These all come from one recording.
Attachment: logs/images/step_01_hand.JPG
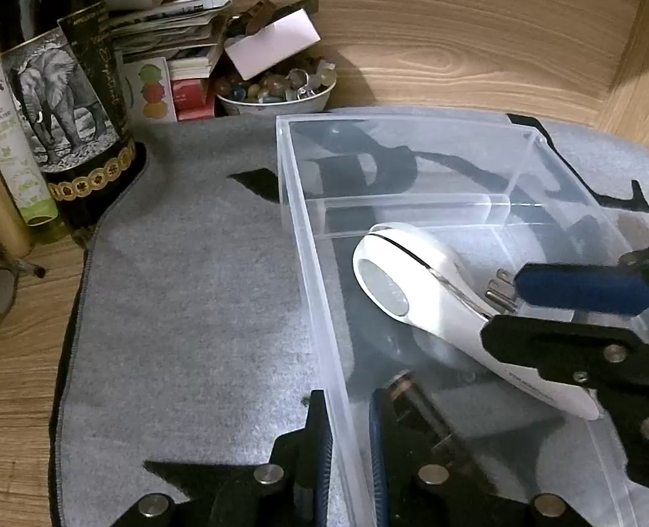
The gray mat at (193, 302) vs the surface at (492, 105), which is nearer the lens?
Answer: gray mat at (193, 302)
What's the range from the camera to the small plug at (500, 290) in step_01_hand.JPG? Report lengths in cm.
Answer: 17.7
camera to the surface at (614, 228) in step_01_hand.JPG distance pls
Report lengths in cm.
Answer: 15.1
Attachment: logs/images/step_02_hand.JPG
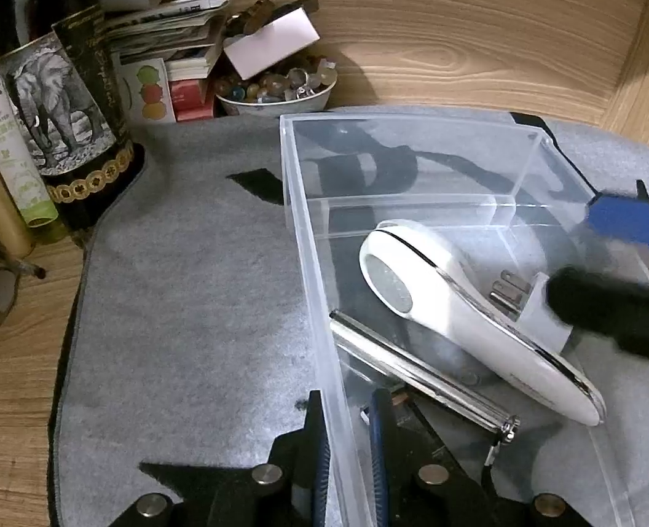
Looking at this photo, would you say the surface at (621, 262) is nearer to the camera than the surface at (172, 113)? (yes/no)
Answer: yes
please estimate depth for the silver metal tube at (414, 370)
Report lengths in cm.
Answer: 15.8
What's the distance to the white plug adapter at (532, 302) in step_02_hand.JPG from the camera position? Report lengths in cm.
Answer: 16.1
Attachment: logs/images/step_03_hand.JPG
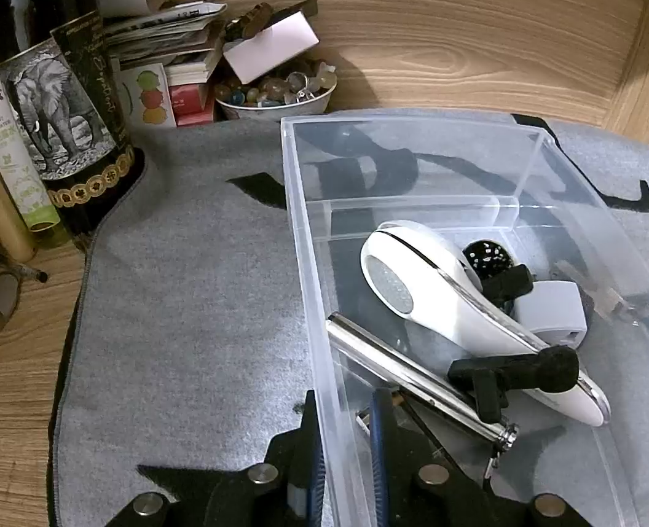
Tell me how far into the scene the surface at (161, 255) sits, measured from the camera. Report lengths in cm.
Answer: 22.1
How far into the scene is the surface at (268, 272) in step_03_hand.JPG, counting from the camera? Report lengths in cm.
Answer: 21.4
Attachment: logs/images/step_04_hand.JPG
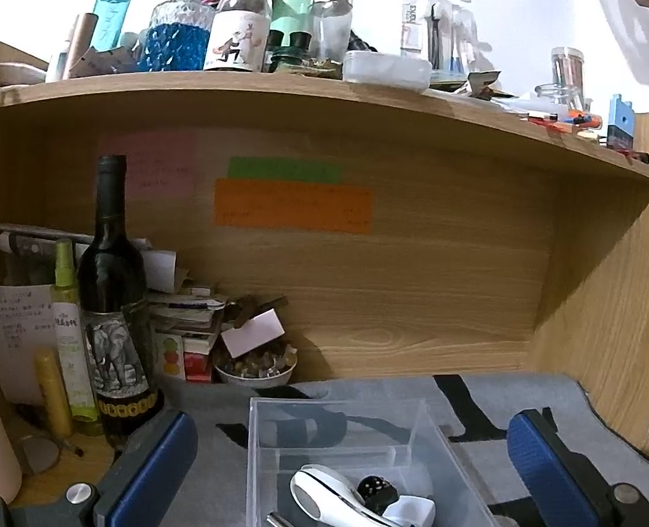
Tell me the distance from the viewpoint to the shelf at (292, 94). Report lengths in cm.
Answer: 25.9
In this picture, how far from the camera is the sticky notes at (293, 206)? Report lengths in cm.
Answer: 48.7
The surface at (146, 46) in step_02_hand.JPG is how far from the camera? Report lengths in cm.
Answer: 20.8
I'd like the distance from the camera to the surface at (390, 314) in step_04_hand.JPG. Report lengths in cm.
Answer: 53.8
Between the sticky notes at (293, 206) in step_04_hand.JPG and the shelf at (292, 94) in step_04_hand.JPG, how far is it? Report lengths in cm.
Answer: 23.4
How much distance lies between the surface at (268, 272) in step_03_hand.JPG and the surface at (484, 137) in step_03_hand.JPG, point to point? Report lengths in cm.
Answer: 14.7
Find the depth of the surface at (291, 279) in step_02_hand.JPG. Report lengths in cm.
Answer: 21.0
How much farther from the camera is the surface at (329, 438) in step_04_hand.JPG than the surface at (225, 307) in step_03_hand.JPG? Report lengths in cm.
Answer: 12.7
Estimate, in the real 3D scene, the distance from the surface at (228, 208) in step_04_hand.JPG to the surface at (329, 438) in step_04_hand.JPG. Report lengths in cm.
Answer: 30.6
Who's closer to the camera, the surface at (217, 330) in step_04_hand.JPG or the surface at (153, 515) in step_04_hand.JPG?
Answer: surface at (153, 515) in step_04_hand.JPG
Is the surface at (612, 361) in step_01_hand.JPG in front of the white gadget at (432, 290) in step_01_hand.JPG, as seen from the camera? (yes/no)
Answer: yes
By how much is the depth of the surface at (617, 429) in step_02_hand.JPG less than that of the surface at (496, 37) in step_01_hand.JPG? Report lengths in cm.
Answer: 19.7
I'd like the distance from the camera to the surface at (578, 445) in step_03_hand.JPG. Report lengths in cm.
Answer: 14.2
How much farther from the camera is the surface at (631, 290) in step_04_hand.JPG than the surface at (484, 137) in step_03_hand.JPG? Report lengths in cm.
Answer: 17.3
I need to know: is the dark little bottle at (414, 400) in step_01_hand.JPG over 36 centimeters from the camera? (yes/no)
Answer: no
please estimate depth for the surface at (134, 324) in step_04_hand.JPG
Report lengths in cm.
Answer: 30.6
